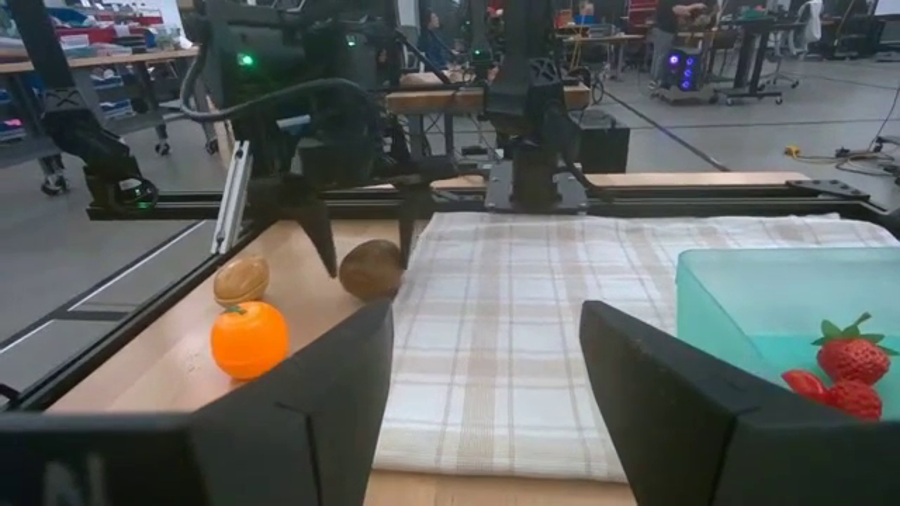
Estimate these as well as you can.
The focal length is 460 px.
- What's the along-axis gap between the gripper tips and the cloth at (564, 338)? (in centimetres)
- 20.8 cm
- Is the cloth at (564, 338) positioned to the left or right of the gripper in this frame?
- right
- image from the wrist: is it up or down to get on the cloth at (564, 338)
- down
